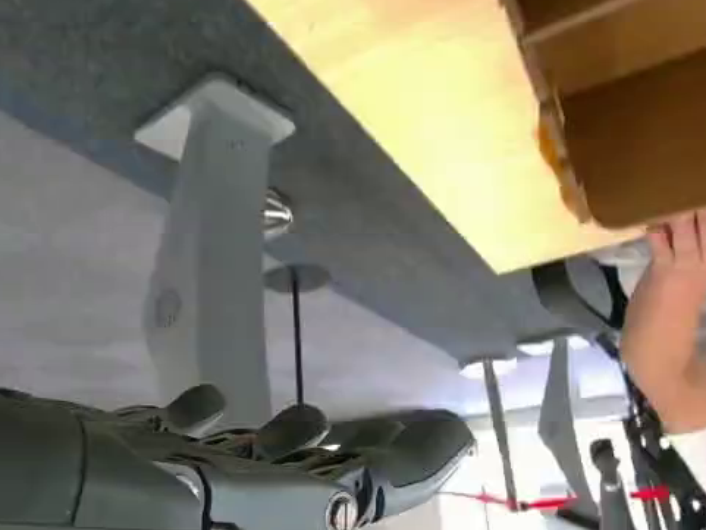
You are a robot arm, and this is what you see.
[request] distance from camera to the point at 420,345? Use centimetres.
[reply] 357.5
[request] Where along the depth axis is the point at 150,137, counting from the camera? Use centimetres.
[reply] 157.2
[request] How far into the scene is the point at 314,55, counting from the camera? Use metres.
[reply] 0.343
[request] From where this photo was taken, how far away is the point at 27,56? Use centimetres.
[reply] 132.4
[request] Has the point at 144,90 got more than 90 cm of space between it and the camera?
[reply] Yes
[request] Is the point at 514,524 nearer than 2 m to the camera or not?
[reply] No
